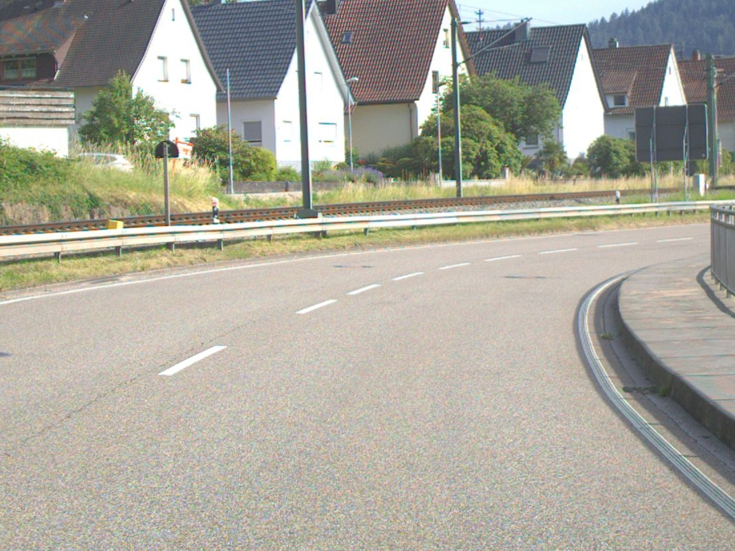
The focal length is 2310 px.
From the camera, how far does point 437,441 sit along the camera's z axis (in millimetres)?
14863

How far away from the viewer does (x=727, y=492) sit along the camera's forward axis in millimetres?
12427

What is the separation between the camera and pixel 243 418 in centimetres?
1609

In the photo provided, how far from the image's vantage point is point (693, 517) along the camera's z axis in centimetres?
1142

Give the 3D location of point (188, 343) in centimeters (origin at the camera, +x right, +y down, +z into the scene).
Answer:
(-182, 69, 2344)

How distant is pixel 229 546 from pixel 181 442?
4292mm

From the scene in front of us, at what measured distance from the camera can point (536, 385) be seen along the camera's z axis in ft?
63.8

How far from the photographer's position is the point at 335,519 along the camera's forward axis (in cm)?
1104

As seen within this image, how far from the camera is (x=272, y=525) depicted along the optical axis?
10.9 m

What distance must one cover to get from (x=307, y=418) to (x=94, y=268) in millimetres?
21189

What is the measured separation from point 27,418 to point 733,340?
344 inches

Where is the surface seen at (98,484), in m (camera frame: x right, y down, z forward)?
(-1.43, 1.10, 12.26)

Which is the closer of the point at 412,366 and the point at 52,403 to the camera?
the point at 52,403

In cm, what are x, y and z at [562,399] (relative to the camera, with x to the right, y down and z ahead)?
(152, 97, 1806)

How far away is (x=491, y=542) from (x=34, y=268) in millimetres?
24466

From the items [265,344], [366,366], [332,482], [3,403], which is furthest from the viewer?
[265,344]

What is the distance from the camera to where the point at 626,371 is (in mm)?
21157

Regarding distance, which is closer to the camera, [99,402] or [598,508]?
[598,508]

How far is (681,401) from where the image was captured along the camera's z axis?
718 inches

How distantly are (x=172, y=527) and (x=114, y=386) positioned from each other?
297 inches

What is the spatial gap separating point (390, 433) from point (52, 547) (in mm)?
5440

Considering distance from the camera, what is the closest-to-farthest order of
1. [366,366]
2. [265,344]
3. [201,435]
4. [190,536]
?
[190,536]
[201,435]
[366,366]
[265,344]

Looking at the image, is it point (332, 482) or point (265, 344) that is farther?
point (265, 344)
